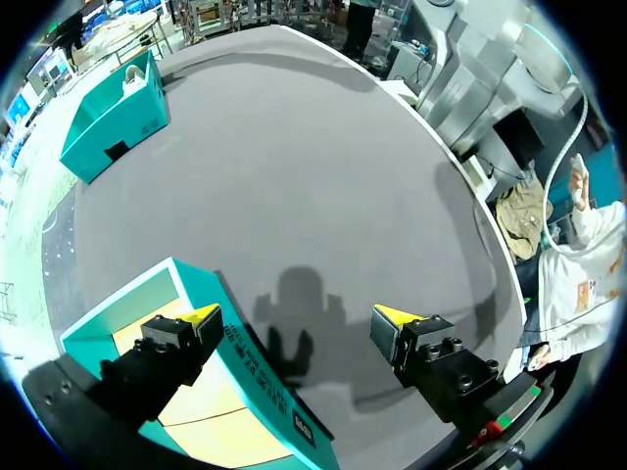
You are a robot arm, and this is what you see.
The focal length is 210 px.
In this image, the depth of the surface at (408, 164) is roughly 0.406m.
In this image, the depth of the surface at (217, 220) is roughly 0.326m.
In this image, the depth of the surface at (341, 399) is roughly 0.261m.
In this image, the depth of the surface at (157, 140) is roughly 0.362m.
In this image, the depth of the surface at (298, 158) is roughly 0.376m.
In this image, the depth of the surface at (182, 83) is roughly 0.432m.
